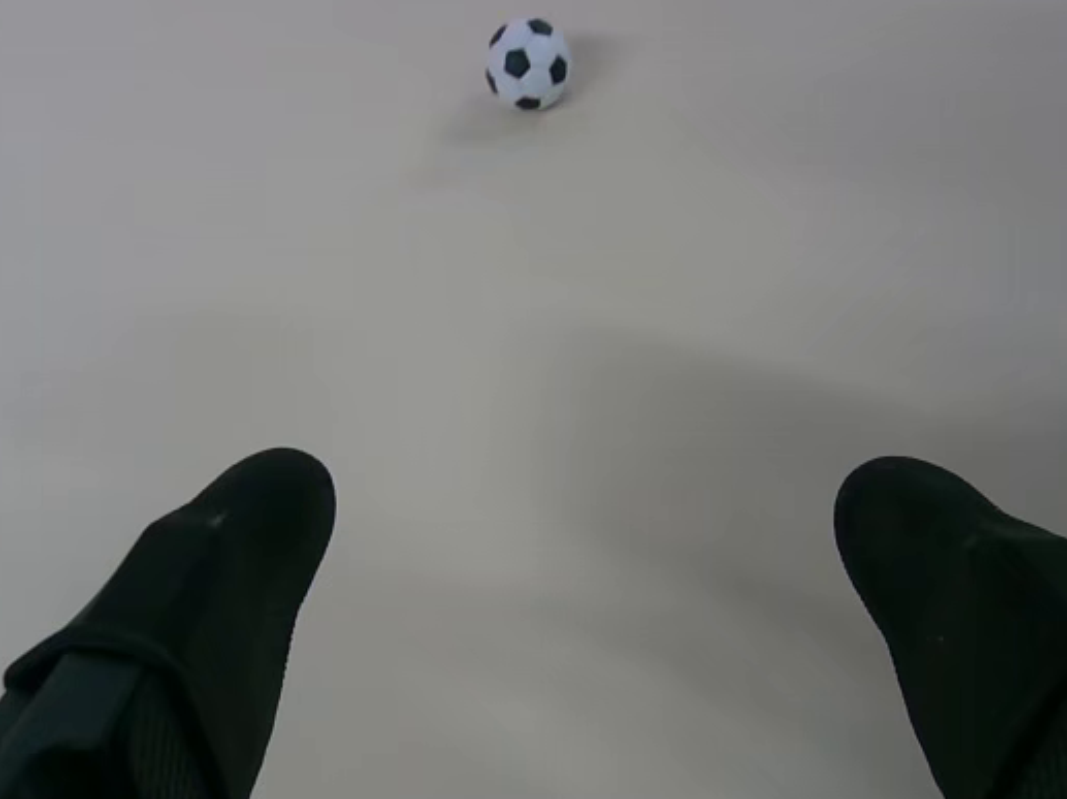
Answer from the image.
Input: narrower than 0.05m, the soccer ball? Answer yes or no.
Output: yes
